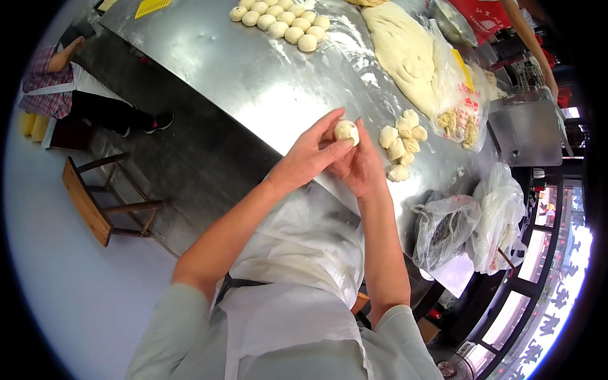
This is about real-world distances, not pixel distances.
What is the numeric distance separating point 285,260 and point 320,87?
1.285 feet

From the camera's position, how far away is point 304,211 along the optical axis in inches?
20.15

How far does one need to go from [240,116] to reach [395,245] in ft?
1.272

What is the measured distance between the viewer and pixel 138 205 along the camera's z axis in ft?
3.308

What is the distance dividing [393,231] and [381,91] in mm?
337

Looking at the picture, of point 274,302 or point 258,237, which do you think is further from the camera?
point 258,237

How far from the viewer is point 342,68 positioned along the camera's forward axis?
0.399 metres

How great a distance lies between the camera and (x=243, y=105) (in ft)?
1.184

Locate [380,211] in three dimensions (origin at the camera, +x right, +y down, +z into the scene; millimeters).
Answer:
(137, 45, 315)

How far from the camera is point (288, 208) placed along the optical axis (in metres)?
0.486

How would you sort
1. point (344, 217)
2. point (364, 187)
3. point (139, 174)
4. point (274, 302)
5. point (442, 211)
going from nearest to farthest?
point (274, 302), point (364, 187), point (442, 211), point (344, 217), point (139, 174)

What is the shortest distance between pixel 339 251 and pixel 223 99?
460 mm

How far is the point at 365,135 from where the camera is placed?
30.5 centimetres

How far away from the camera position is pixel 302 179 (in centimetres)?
27.9

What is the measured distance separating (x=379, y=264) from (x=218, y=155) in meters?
1.111

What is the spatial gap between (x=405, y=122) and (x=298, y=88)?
10.38 inches

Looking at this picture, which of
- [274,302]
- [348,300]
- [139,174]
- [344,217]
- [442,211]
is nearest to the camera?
[274,302]

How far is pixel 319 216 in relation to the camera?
0.581 metres

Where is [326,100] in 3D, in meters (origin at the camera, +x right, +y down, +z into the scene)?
(0.057, -0.183, 0.395)

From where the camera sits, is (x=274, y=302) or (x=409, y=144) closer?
(x=274, y=302)

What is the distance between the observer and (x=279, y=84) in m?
0.374

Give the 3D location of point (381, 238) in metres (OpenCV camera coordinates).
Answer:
(0.143, 0.096, 0.315)

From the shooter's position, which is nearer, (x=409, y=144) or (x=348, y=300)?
(x=409, y=144)
